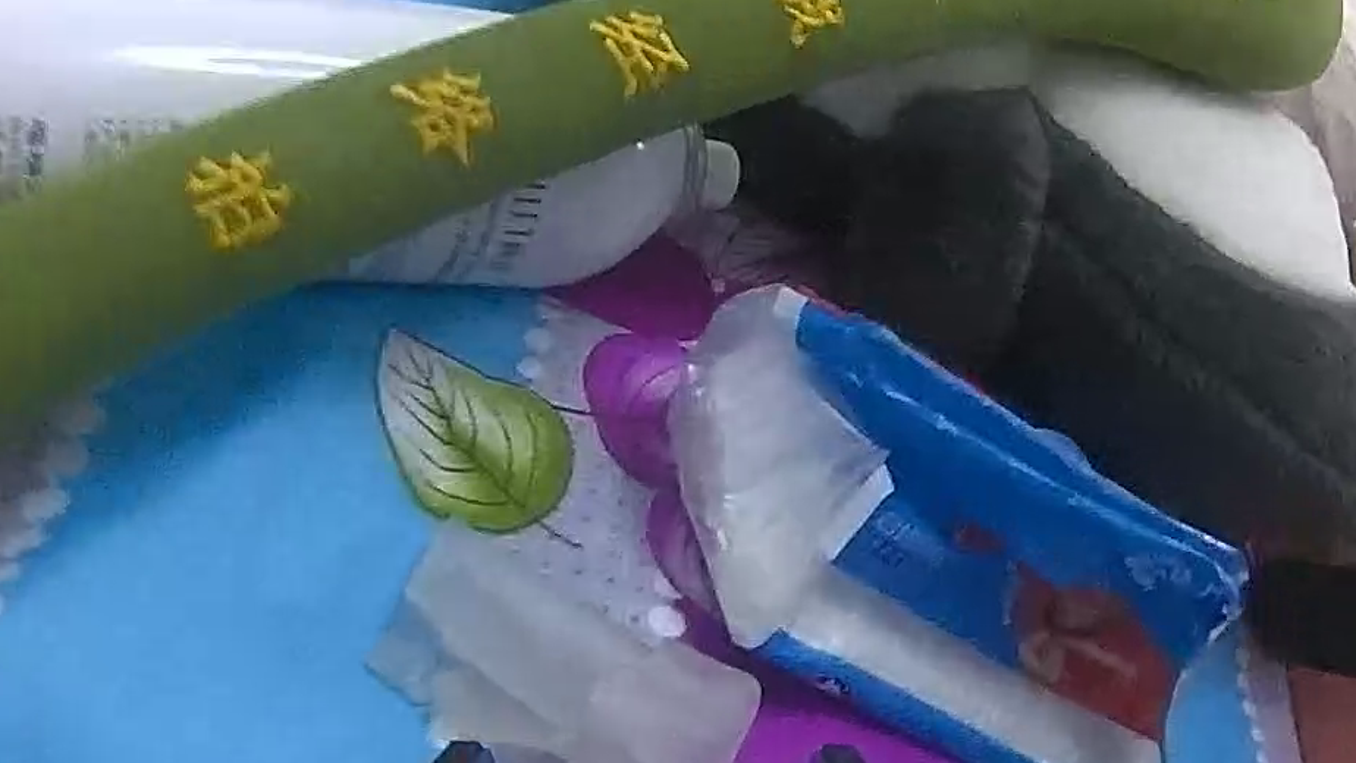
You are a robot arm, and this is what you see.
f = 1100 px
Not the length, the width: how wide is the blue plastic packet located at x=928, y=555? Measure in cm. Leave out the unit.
6.4

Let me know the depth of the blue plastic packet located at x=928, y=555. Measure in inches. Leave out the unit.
8.5

